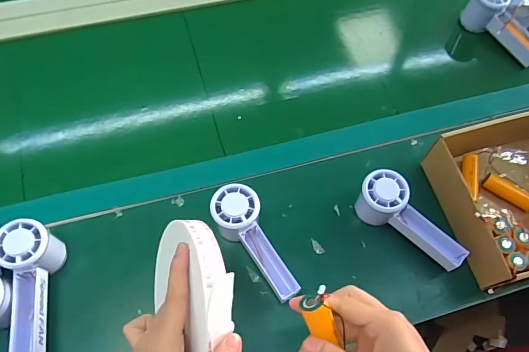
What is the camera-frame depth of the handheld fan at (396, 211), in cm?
48.7
